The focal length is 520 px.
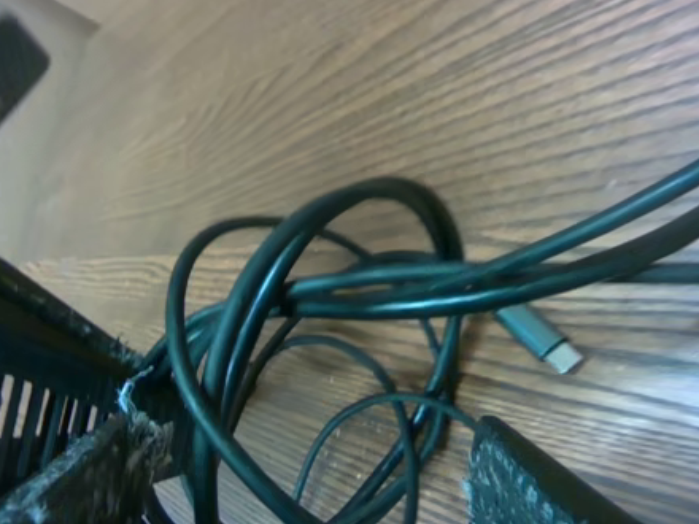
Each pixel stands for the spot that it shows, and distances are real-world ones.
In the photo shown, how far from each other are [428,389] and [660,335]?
2.88 inches

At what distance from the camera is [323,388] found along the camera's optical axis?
0.750ft

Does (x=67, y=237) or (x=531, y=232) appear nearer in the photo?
(x=531, y=232)

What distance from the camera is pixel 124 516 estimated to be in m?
0.077

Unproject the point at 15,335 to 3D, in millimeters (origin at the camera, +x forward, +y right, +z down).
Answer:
(107, -72, 16)

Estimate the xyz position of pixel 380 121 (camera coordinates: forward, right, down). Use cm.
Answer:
(24.8, 1.5, -6.8)

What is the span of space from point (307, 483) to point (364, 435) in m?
0.038

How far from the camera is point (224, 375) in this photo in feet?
0.413

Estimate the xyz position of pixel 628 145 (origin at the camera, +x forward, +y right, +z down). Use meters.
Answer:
(0.164, 0.086, -0.036)

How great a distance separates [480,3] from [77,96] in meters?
0.712

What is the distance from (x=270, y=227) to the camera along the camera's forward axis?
290 millimetres

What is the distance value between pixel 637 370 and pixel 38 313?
0.160 metres

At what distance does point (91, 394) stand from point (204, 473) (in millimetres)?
33

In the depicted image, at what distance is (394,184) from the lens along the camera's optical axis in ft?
0.706

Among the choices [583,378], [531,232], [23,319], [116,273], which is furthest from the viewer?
[116,273]

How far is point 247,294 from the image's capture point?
12.7 cm

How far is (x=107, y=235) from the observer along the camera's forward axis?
1.579 ft

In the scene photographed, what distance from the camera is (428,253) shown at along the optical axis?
0.207 metres

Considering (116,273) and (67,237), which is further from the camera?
(67,237)

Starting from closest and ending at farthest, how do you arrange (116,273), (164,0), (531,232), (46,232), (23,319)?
(23,319), (531,232), (116,273), (164,0), (46,232)

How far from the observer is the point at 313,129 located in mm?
284

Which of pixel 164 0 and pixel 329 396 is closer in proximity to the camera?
pixel 329 396

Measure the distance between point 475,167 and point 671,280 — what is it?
0.080 m
